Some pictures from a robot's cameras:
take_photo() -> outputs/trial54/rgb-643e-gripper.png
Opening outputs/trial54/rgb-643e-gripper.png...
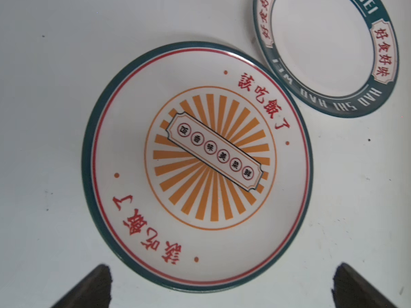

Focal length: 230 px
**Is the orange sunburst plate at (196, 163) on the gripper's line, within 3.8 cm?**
yes

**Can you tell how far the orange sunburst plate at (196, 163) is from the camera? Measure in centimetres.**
19

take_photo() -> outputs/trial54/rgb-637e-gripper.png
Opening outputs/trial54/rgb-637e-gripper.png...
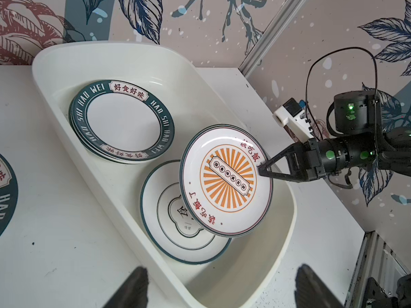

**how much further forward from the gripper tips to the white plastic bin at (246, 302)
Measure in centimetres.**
12

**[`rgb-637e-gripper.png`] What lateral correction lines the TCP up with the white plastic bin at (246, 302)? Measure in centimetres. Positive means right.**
+3

